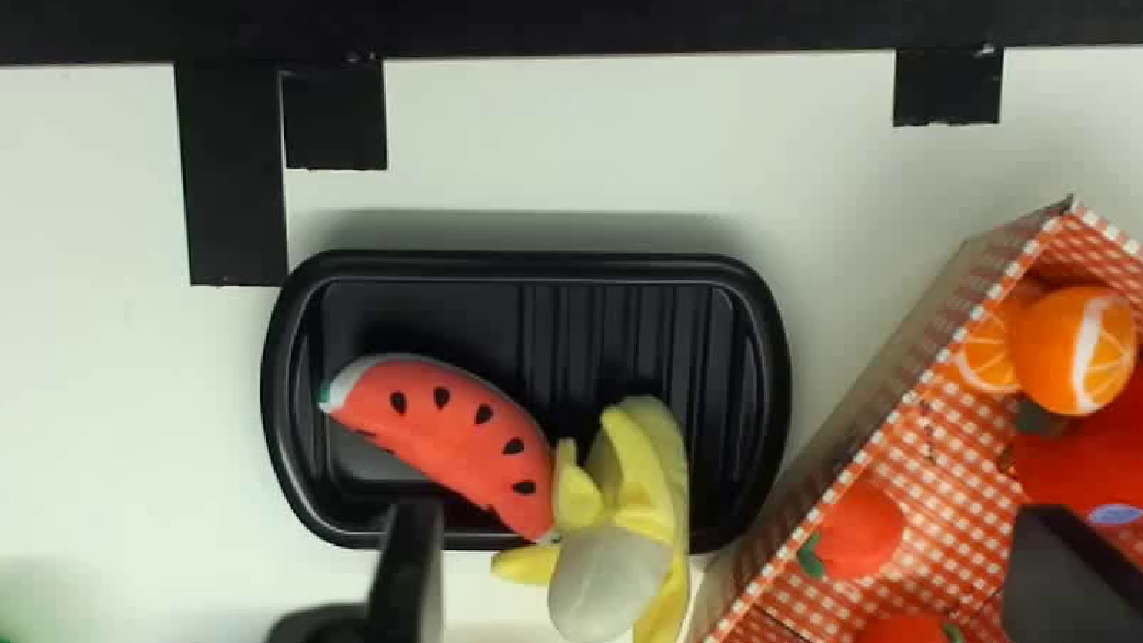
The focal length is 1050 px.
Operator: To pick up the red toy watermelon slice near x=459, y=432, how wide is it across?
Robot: Somewhere near 2.1 inches.
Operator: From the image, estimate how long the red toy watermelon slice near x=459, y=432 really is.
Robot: I'd say 4.4 inches.
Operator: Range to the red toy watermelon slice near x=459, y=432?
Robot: Roughly 19.6 inches.
